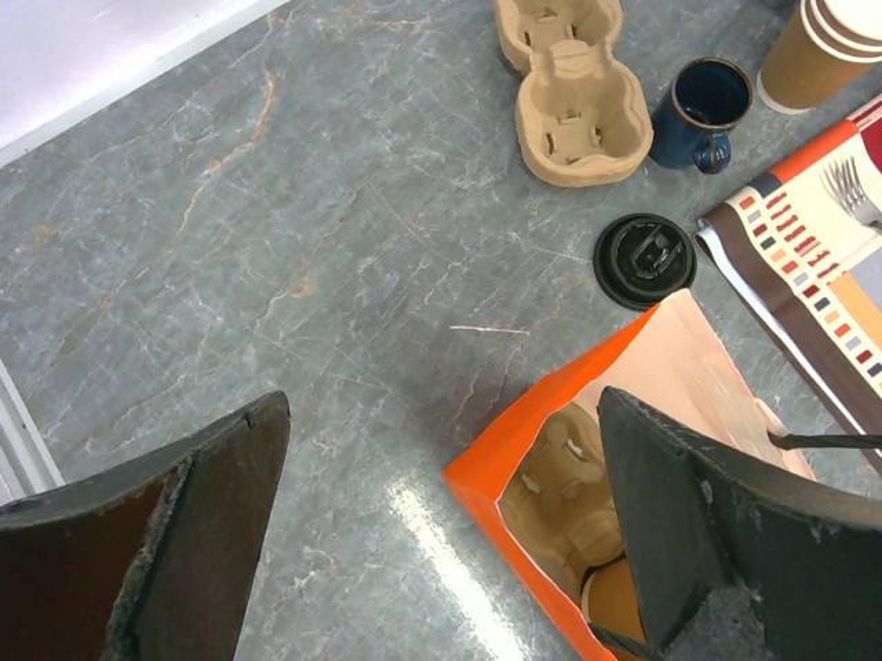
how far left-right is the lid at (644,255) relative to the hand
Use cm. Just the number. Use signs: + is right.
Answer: +17.1
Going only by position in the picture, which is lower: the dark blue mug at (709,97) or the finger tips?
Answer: the finger tips
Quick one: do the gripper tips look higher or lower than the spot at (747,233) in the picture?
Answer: lower
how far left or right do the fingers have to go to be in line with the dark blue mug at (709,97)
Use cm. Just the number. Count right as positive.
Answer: +22.2
